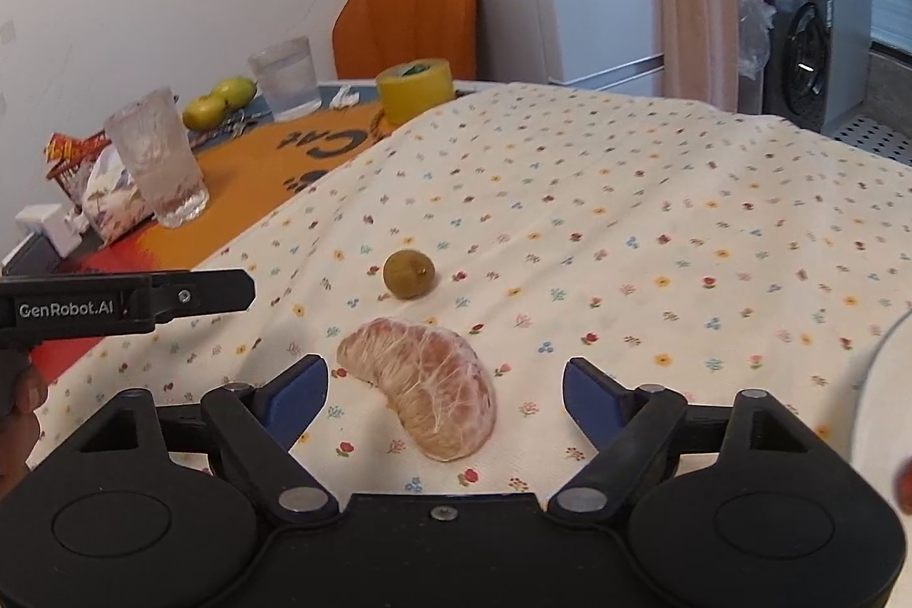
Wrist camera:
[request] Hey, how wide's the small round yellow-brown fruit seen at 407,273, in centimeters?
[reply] 2.9 cm
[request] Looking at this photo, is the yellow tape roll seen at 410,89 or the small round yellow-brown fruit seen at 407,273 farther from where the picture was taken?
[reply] the yellow tape roll
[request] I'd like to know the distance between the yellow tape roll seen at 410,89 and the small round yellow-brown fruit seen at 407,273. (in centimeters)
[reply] 26.6 cm
